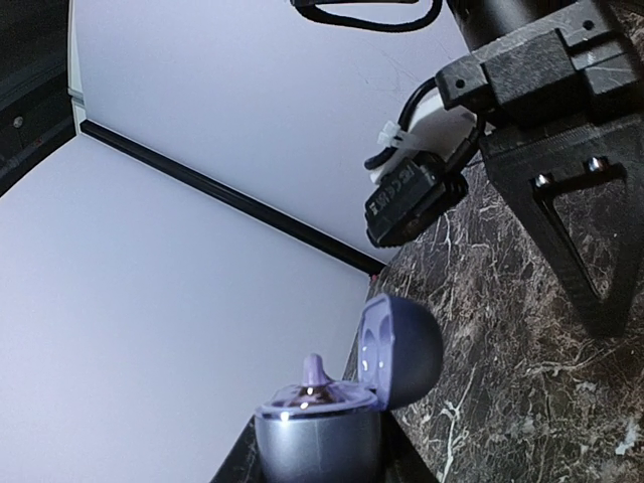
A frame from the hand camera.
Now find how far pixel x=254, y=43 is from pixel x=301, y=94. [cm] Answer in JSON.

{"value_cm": 13.3}

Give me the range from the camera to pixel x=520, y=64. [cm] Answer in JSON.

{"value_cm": 7.9}

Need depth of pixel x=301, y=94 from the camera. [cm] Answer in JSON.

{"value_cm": 60.8}

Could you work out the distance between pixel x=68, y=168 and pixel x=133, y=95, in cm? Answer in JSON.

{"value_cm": 26.7}

